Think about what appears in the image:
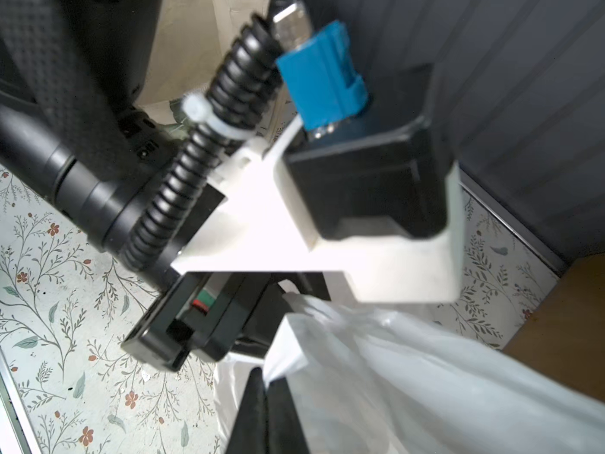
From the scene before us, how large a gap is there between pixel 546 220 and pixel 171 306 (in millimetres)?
597

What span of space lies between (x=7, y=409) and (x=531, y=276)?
2.529 ft

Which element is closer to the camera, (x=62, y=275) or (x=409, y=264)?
(x=409, y=264)

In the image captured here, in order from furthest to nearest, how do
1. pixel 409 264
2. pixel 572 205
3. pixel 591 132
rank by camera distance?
pixel 572 205 → pixel 591 132 → pixel 409 264

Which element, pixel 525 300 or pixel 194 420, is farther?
pixel 525 300

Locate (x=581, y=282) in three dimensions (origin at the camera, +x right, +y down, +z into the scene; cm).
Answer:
(38.1, 7.1, 45.5)

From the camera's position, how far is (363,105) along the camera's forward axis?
70 mm

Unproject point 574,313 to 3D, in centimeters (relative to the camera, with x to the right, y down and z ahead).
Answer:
(33.8, 10.1, 41.4)

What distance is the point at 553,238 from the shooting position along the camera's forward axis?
0.52m

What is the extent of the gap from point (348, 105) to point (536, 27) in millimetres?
450

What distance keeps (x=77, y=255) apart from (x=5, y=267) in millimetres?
109

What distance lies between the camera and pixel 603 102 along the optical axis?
0.38 m

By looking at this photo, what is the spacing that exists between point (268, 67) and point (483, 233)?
1.753 ft

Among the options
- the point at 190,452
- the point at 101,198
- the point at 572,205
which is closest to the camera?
the point at 101,198

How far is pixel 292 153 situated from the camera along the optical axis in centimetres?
7.2

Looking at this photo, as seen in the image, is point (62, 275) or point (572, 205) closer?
point (62, 275)

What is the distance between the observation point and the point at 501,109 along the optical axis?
458 millimetres

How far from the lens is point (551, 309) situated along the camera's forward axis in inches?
17.68

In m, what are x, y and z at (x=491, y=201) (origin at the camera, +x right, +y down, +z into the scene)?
(0.316, -0.041, 0.534)

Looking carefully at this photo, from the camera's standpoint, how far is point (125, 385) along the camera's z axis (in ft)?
1.23

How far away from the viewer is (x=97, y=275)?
41.2cm

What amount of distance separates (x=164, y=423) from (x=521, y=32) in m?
0.65

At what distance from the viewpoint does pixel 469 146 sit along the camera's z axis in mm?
533
